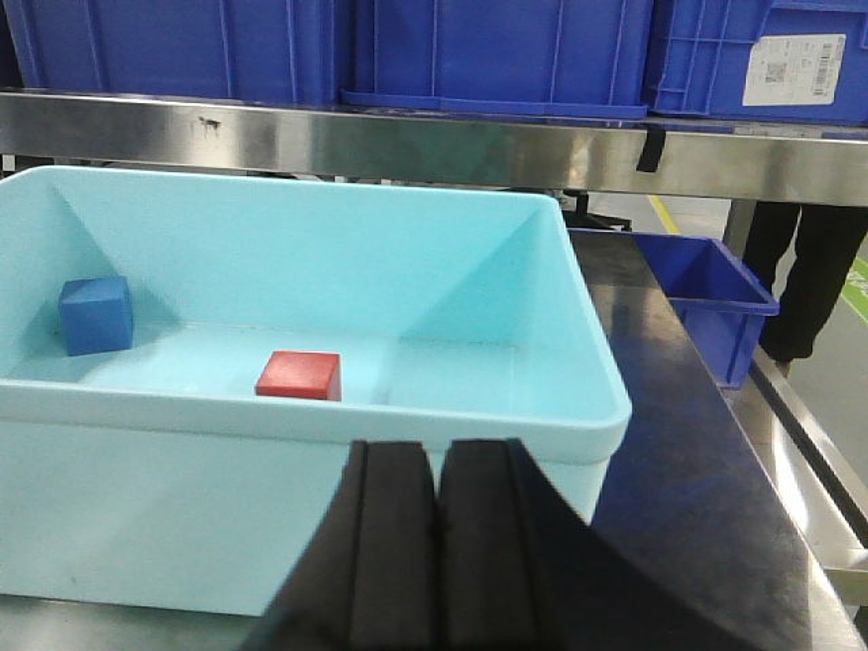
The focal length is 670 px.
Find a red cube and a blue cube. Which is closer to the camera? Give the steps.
Red cube: at (300, 376), depth ~ 30.4 cm
Blue cube: at (95, 316), depth ~ 39.2 cm
Comparison: 30.4 < 39.2
Closer: red cube
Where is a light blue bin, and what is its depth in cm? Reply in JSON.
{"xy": [583, 408], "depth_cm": 24.1}
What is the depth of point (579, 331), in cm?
26.3
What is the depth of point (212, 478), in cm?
21.4
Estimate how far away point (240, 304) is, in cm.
43.3
